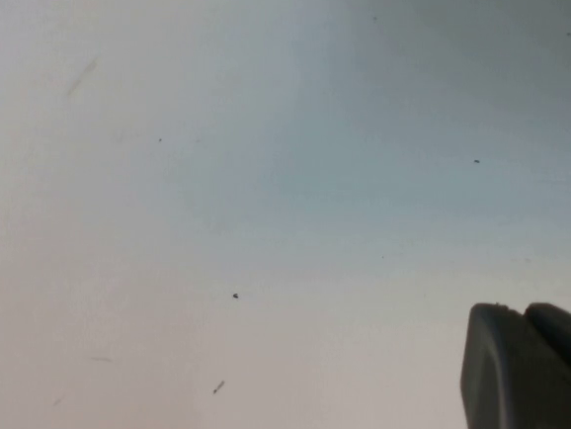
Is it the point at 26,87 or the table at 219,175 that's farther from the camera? the point at 26,87
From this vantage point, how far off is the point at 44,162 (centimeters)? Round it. 34 centimeters
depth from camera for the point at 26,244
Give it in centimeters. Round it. 31 centimeters
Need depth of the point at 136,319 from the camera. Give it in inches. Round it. 11 inches
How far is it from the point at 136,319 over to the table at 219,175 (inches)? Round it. 4 inches
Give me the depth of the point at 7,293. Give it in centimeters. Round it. 30 centimeters
